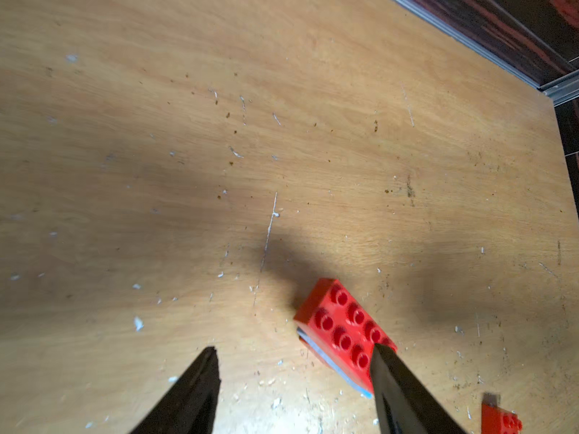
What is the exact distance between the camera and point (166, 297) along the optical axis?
157mm

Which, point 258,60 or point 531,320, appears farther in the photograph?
point 531,320

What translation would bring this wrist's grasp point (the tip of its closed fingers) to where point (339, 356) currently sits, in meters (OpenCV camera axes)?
(0.028, 0.023, 0.044)

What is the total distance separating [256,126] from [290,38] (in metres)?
0.102

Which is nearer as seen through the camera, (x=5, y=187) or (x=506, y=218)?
(x=5, y=187)

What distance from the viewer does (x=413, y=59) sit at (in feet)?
1.072

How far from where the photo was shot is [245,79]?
0.210 metres

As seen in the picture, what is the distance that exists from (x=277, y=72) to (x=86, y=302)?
218 mm

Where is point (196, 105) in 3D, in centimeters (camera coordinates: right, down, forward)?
(-7.1, -8.0, 18.8)

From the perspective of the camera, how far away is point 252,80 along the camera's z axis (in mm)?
213

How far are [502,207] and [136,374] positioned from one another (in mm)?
476

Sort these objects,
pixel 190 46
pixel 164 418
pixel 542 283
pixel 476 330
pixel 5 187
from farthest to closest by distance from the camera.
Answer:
pixel 542 283 → pixel 476 330 → pixel 190 46 → pixel 5 187 → pixel 164 418

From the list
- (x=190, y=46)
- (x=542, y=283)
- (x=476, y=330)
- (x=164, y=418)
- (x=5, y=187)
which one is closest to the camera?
(x=164, y=418)

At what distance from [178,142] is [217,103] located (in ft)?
0.146

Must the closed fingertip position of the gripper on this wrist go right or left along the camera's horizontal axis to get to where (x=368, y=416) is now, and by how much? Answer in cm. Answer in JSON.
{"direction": "right", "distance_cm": 2.5}

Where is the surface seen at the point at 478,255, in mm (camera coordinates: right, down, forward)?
(245, 47, 314)

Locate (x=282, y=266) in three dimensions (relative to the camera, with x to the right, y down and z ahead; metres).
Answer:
(-0.005, 0.038, 0.195)

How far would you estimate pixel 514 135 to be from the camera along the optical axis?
42.3cm

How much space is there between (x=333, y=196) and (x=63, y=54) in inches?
8.40

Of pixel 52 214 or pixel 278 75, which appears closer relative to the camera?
pixel 52 214

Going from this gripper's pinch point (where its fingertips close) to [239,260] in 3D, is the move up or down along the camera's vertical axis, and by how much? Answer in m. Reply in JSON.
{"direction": "up", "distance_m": 0.021}

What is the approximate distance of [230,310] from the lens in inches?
6.81

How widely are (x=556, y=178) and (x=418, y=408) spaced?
25.90 inches

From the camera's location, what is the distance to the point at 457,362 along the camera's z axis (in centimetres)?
26.4

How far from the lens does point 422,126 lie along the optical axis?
0.309 meters

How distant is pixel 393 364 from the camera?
0.236ft

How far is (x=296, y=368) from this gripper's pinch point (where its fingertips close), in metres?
0.108
